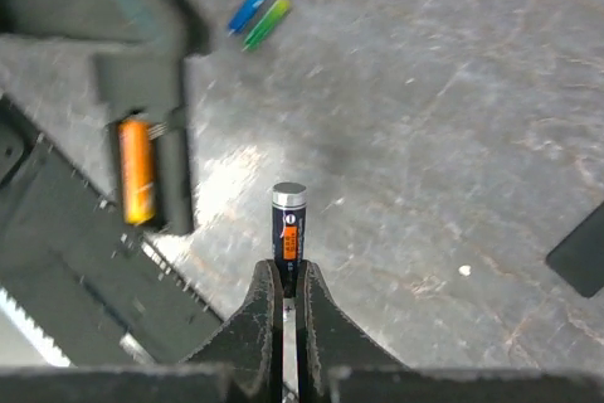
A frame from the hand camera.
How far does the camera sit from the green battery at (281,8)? 13.6 in
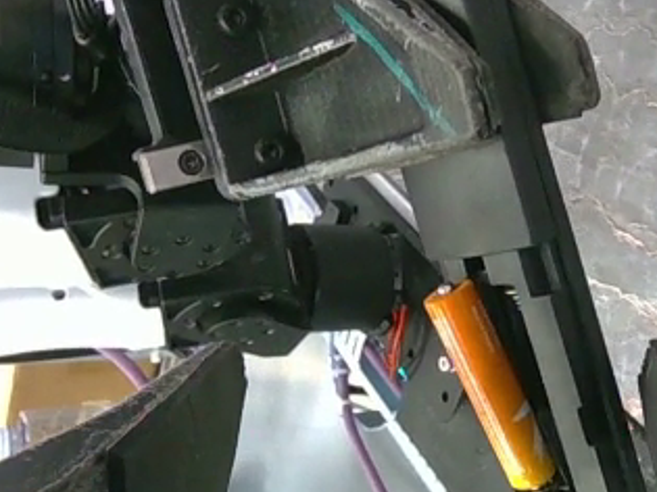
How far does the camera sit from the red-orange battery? 6.1 in
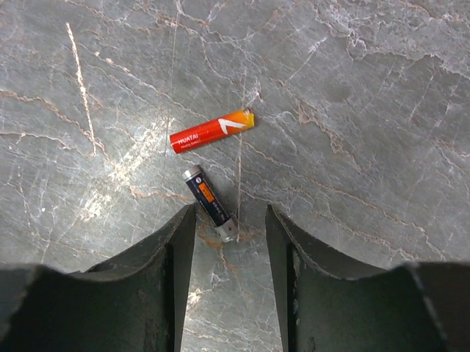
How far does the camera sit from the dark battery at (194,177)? 5.7 in
